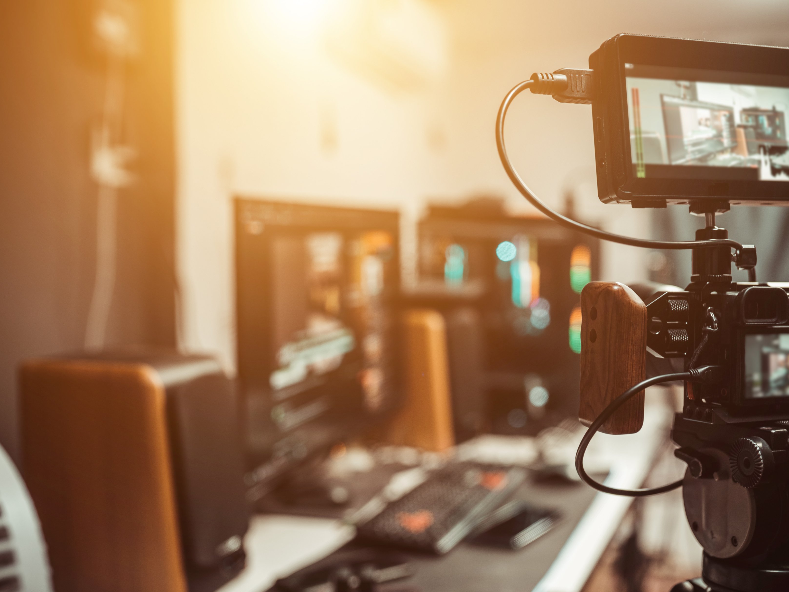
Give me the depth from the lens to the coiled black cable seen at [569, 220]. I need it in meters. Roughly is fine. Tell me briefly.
0.68 metres, roughly.
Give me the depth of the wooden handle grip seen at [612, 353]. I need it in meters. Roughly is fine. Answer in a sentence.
The wooden handle grip seen at [612, 353] sits about 0.65 metres away.
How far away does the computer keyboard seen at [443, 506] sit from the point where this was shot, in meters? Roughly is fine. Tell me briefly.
Close to 1.13 metres.
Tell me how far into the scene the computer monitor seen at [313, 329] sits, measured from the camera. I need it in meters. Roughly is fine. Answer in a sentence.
I'd estimate 1.19 metres.
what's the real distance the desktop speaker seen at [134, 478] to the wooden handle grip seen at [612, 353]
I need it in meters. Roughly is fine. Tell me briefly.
Approximately 0.50 metres.
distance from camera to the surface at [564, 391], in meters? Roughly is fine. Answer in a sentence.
It's 1.72 metres away.
